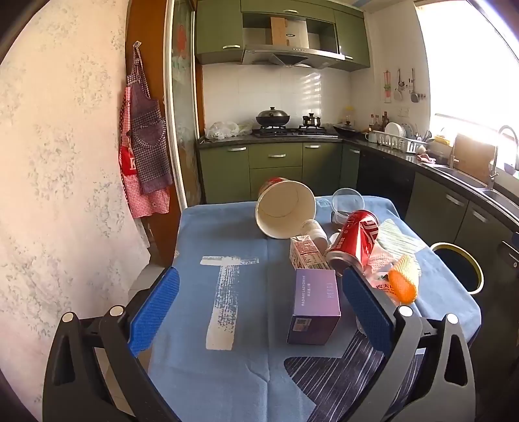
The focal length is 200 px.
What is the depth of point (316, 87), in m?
1.818
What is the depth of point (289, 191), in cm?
42.3
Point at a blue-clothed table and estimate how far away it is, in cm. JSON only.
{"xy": [227, 227], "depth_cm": 49.5}
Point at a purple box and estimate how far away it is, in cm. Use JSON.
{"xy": [315, 305], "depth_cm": 20.0}
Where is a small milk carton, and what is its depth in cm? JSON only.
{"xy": [307, 253], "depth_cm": 31.6}
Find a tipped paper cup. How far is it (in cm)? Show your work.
Position in the image: (285, 211)
Edge pixels: (285, 179), (285, 239)
Span in pixels = 239 − 179 = 60 px
Real span ≈ 13.5 cm
Depth = focal length × real span / span in pixels = 200 × 13.5 / 60 = 45.0 cm
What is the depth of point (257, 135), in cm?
165.7
